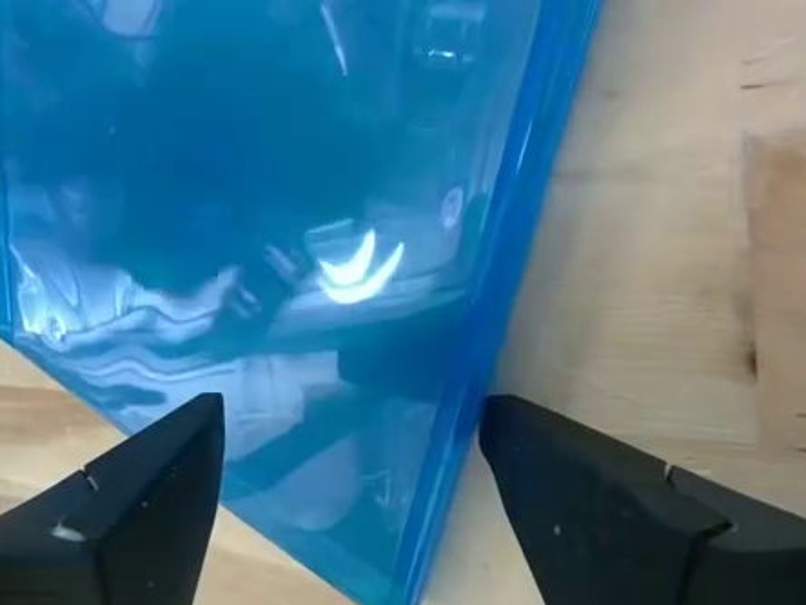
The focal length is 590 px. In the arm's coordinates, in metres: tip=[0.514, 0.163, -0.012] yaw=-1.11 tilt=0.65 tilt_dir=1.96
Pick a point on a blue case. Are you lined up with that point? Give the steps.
Blue case: pixel (269, 173)
Going straight down, the gripper lands at: (396, 411)
Offset right in the picture ≈ -0.031 m
Offset up in the picture ≈ 0.044 m
Picture right, in the arm's axes = (cos(yaw), sin(yaw)) = (cos(-1.11), sin(-1.11)) = (0.445, -0.896)
Picture up, in the arm's axes = (-sin(yaw), cos(yaw)) = (0.896, 0.445)
Move = offset right × picture right + offset up × picture up = -0.031 × (0.445, -0.896) + 0.044 × (0.896, 0.445) = (0.026, 0.047) m
New position = tip + move = (0.514, 0.163) + (0.026, 0.047) = (0.540, 0.210) m
Length of the move = √(0.026² + 0.047²) = 0.054 m
Lined up (within 0.02 m)? 0.054 ≥ 0.02, so no
